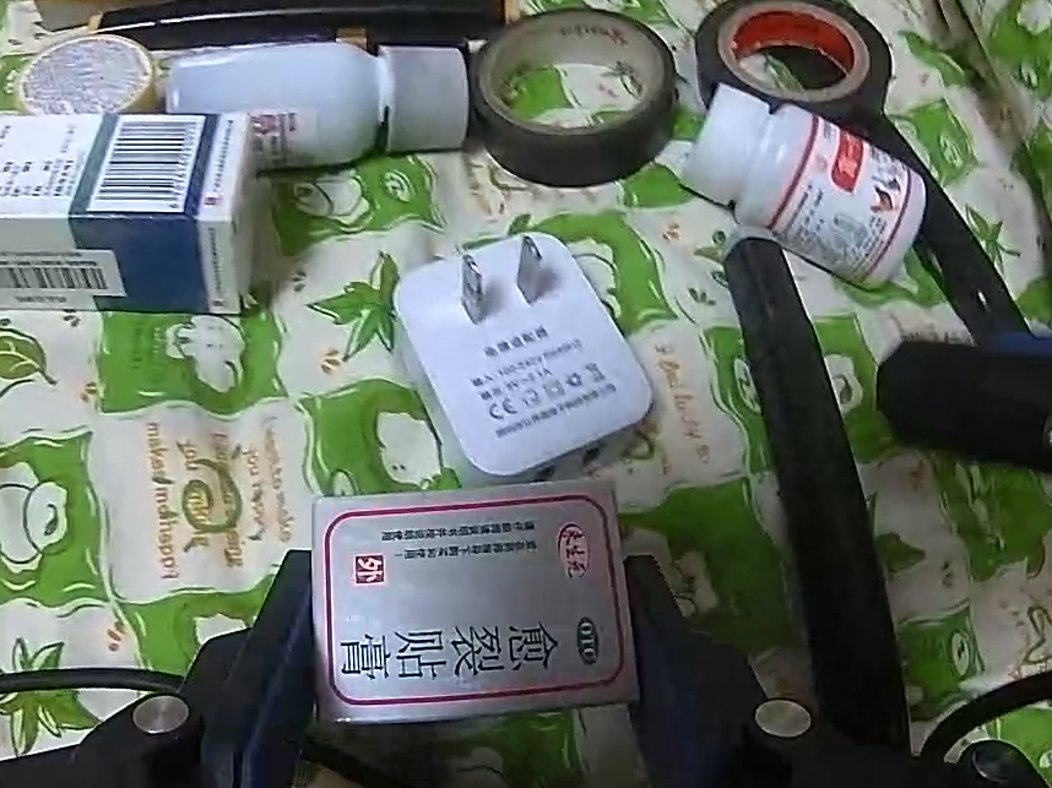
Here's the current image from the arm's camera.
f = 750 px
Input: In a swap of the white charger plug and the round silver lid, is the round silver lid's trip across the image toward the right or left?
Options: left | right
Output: right
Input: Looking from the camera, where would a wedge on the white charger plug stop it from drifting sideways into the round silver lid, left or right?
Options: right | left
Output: left
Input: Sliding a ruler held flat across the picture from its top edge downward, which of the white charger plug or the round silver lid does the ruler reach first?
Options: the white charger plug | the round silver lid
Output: the round silver lid
